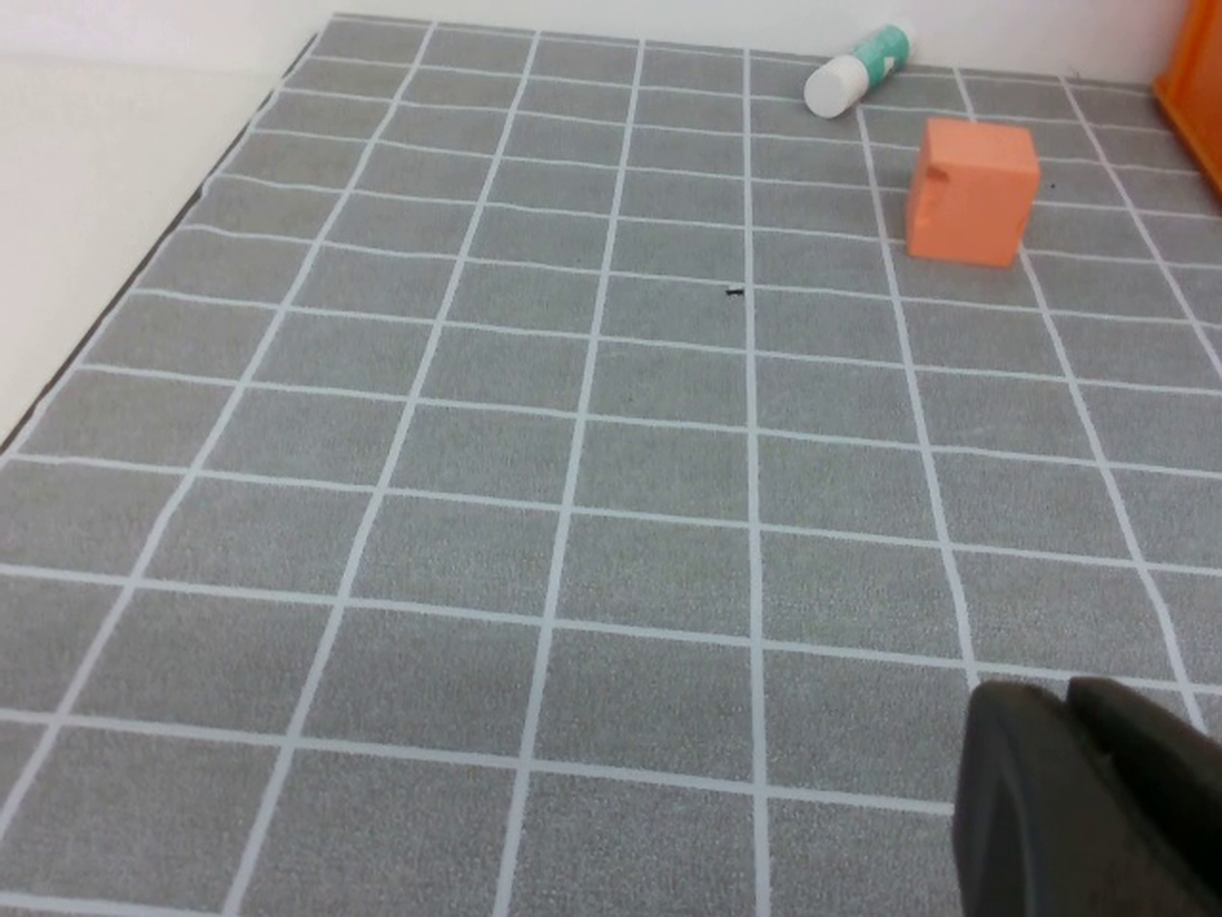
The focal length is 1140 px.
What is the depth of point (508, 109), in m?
0.50
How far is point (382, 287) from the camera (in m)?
0.39
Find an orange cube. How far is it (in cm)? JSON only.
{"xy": [978, 170], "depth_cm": 39.3}
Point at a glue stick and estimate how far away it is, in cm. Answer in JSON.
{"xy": [850, 75], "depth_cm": 50.0}
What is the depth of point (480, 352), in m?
0.36
